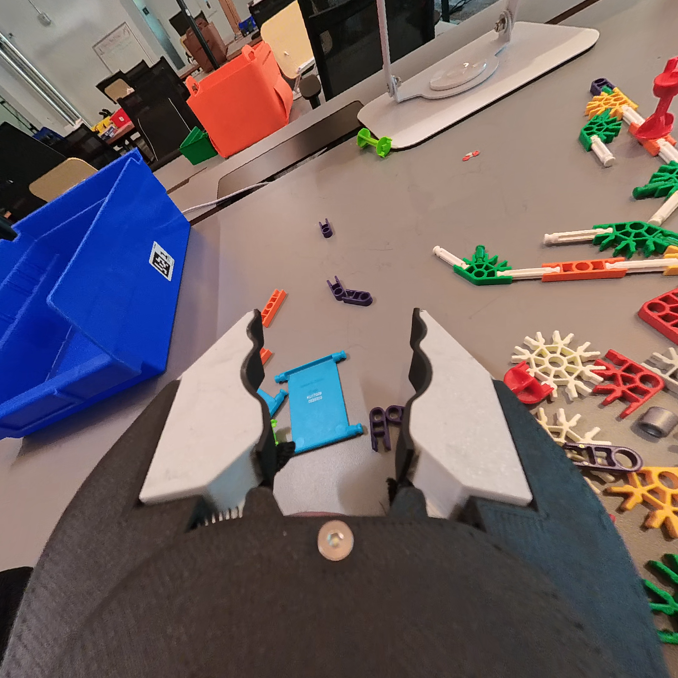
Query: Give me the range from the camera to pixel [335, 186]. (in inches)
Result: 13.0in or so.
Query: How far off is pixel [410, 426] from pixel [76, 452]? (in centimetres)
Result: It's about 32.0cm.
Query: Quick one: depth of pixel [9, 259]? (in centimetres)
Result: Around 36.3cm.
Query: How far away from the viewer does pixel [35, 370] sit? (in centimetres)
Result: Somewhere near 33.4cm.
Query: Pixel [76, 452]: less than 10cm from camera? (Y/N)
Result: N
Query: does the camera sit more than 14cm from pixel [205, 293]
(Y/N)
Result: Y
